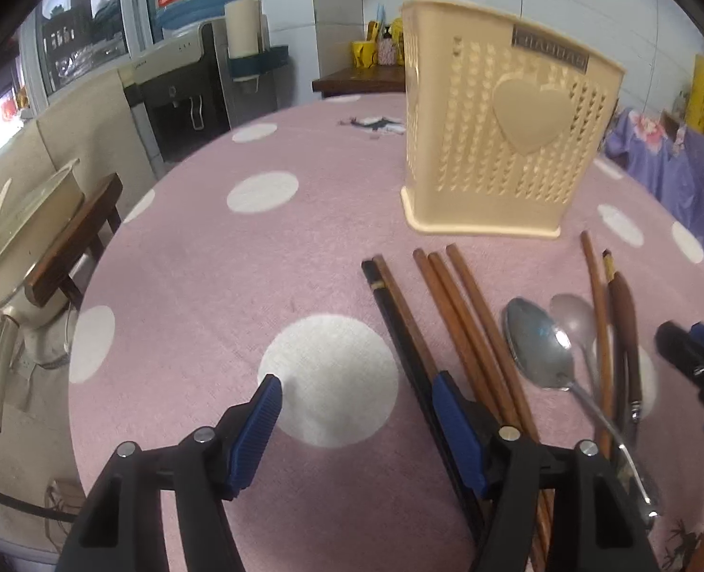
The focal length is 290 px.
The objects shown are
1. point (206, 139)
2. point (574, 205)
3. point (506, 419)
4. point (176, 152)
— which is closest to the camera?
point (506, 419)

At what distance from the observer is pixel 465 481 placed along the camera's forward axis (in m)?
0.063

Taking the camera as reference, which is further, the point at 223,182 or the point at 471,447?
the point at 223,182

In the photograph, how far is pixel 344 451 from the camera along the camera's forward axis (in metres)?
0.113

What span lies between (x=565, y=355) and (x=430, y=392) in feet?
0.264

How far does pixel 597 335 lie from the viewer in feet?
0.440

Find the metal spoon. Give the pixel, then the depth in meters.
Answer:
[536, 348], 0.126 meters

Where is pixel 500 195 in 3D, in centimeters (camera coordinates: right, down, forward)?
(10.1, -6.4, 17.4)

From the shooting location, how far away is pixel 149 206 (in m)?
0.268

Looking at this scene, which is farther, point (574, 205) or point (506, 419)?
point (574, 205)

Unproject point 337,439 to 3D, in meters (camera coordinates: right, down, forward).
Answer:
(-0.007, 0.068, 0.116)

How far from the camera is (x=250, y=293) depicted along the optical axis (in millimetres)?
174

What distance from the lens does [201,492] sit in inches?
1.86

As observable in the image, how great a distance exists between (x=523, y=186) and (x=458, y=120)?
0.069 m

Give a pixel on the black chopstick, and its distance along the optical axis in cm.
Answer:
(381, 296), 16.2 cm

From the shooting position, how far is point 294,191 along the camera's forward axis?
0.811 feet

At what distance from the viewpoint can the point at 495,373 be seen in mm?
127

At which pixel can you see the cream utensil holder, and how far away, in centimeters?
(504, 125), 13.2 centimeters

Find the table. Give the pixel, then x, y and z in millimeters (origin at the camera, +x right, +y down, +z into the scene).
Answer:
(190, 277), at (-116, -7, 187)

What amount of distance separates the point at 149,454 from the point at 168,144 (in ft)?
3.246

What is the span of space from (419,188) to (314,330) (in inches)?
4.43
